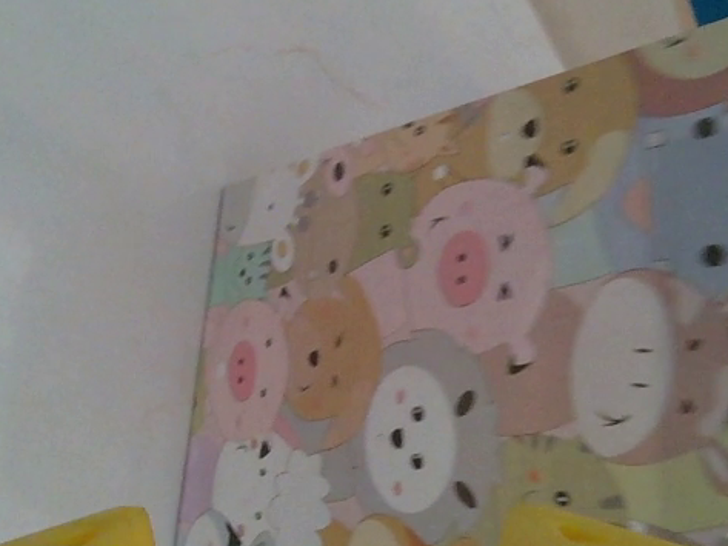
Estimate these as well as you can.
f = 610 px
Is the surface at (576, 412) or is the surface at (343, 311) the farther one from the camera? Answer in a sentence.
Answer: The surface at (343, 311) is deeper.
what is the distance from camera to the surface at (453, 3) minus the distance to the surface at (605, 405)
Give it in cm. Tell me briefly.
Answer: Approximately 35.1 cm.
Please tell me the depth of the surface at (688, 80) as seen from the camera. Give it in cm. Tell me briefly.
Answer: Around 18.4 cm.
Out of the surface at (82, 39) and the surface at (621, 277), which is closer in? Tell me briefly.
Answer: the surface at (621, 277)
